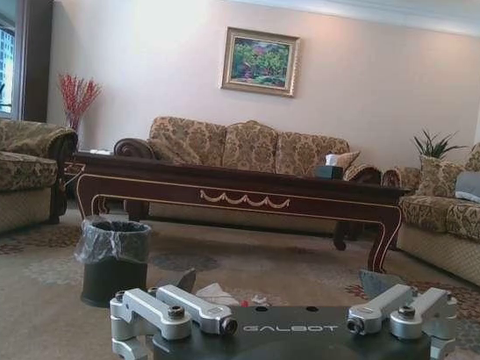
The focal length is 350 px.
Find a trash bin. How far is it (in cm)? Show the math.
Position in the image: (112, 248)
Edges: (78, 260), (147, 265)
Span in pixels = sqrt((147 - 78)^2 + (265 - 260)^2) = 69 px
Actual span ≈ 23.1 cm
Depth = focal length * actual span / span in pixels = 350 * 23.1 / 69 = 117.2 cm
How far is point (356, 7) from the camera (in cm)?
379.5
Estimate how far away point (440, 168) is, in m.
2.588
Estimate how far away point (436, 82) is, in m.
3.927
